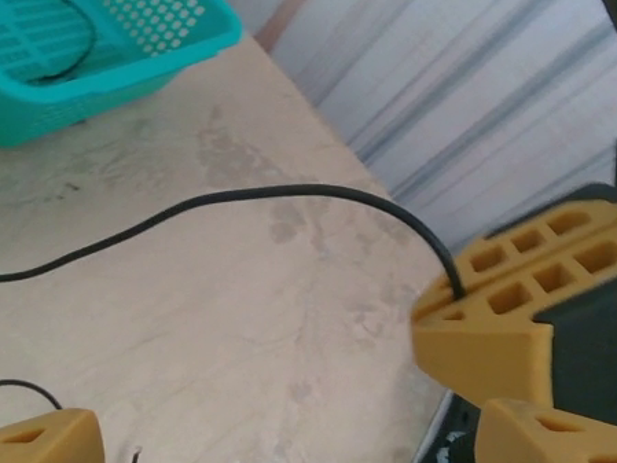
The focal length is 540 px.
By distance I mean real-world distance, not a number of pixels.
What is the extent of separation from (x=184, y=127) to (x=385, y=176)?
0.335 meters

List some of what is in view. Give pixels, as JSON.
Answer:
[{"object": "low arch", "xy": [259, 193]}]

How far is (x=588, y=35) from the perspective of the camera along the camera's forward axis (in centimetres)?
58.9

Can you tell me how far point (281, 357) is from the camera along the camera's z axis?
1.526 ft

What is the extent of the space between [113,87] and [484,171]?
0.499 metres

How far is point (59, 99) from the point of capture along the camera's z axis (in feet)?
1.084

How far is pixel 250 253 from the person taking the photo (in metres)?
0.506

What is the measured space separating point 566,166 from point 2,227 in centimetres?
60.6

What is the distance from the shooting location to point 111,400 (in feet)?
1.178

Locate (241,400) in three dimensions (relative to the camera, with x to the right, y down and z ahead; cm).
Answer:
(-5.3, 13.3, 42.0)

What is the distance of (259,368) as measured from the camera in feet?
1.461

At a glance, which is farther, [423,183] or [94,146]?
[423,183]

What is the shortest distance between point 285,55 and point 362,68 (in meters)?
0.120

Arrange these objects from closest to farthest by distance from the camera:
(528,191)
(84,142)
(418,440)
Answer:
(84,142), (418,440), (528,191)

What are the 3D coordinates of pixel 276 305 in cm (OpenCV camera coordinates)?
(-2.9, 6.8, 49.3)

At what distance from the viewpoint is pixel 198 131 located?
21.67 inches

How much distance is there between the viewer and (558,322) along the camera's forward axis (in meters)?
0.124

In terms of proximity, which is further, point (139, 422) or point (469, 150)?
point (469, 150)
